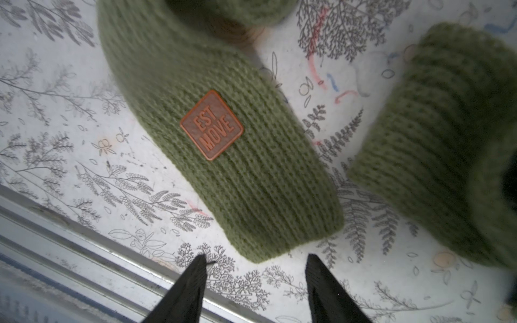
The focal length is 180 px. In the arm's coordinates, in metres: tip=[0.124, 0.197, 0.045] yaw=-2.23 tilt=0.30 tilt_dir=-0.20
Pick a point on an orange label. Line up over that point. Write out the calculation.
Orange label: at (212, 125)
Going straight down, the gripper lands at: (263, 229)
Gap right in the image ≈ -0.033 m
Gap up in the image ≈ 0.067 m
Image right, in the arm's axes = (cos(yaw), sin(yaw)) = (cos(-2.23), sin(-2.23)) = (-0.612, -0.790)
Image up, in the arm's axes = (-sin(yaw), cos(yaw)) = (0.790, -0.612)
Move = gap right * image right + gap up * image up = -0.033 * (-0.612, -0.790) + 0.067 * (0.790, -0.612) = (0.073, -0.015) m
Goal = tip + move = (0.124, 0.197) + (0.073, -0.015) = (0.197, 0.182) m
Distance to move = sqrt(0.073^2 + (-0.015)^2) = 0.075 m
Already lined up (within 0.02 m)? 0.075 >= 0.02, so no
